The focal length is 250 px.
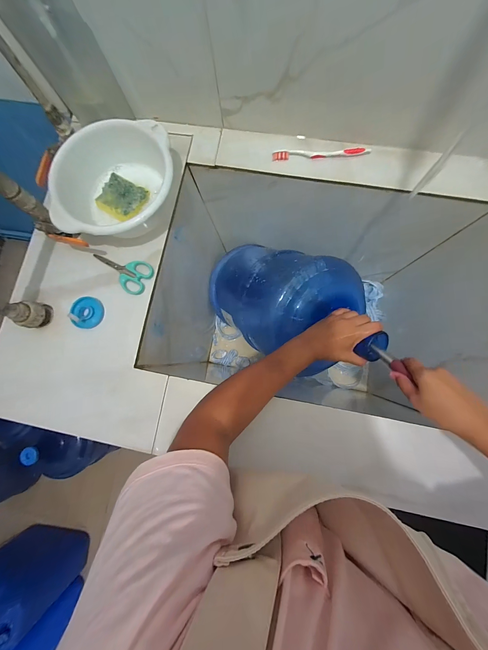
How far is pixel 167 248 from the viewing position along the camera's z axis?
0.490 metres

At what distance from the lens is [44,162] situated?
0.456m

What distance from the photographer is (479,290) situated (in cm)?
51.9

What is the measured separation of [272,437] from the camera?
43.2 centimetres

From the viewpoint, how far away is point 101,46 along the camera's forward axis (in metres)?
0.414

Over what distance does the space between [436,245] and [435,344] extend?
9.67 inches

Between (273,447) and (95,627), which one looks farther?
(273,447)

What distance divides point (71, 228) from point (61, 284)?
12.7 centimetres

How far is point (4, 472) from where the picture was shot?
1.057 m

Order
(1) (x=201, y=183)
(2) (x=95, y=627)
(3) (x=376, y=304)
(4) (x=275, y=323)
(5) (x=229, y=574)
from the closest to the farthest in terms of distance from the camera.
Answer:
(2) (x=95, y=627), (5) (x=229, y=574), (4) (x=275, y=323), (1) (x=201, y=183), (3) (x=376, y=304)

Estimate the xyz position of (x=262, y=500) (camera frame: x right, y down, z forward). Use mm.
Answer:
(17, 161, 232)

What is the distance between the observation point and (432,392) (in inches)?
13.00

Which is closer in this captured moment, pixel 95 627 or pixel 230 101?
pixel 95 627

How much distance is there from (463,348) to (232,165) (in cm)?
64.8

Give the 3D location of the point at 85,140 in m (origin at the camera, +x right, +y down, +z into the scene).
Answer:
(-0.280, -0.325, 0.445)

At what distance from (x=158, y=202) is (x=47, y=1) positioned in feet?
0.924

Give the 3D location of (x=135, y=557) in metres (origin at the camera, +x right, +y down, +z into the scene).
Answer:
(-0.068, 0.146, 0.158)

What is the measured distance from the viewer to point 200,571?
156 millimetres

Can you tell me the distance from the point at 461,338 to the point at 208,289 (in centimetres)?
63.4

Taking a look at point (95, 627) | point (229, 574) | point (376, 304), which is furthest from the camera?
point (376, 304)

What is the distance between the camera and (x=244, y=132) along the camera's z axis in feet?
1.613

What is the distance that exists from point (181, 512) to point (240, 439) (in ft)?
0.788

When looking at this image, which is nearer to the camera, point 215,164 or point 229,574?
point 229,574
